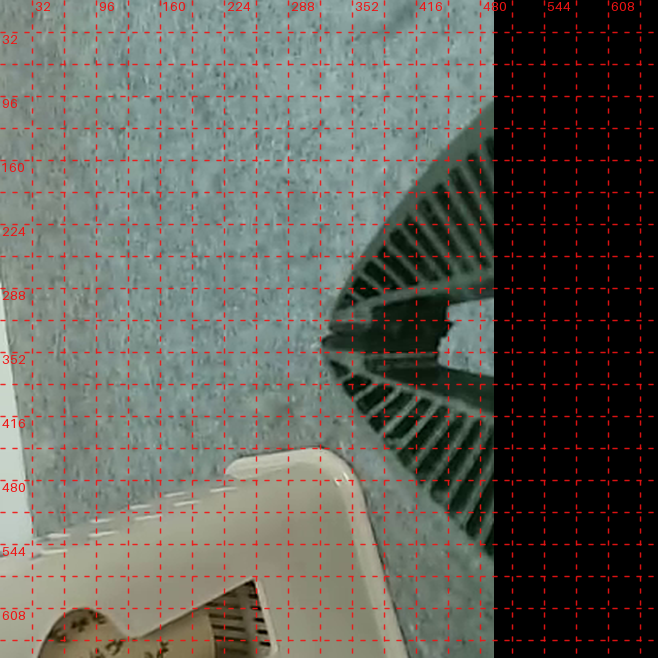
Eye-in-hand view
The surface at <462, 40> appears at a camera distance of 20.8 cm.
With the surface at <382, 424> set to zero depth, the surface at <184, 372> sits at 20.7 cm.
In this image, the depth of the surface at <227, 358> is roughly 29.9 cm.
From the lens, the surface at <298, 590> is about 23.1 cm away.
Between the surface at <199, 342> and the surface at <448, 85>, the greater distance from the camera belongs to the surface at <199, 342>.
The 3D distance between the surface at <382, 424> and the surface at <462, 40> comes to 14.2 cm.
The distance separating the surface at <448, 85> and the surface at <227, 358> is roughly 13.8 cm.
